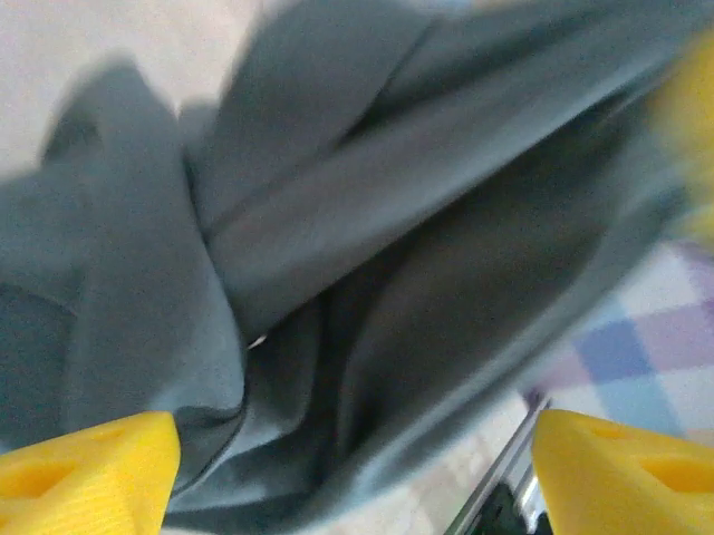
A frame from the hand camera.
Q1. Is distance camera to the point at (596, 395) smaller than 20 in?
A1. nope

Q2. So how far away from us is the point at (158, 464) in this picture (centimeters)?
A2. 8.6 cm

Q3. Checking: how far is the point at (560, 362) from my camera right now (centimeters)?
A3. 69.4 cm

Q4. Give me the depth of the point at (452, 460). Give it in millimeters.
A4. 513 mm

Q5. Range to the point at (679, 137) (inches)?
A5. 3.3 in

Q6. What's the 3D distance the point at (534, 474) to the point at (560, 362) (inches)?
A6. 7.0 in

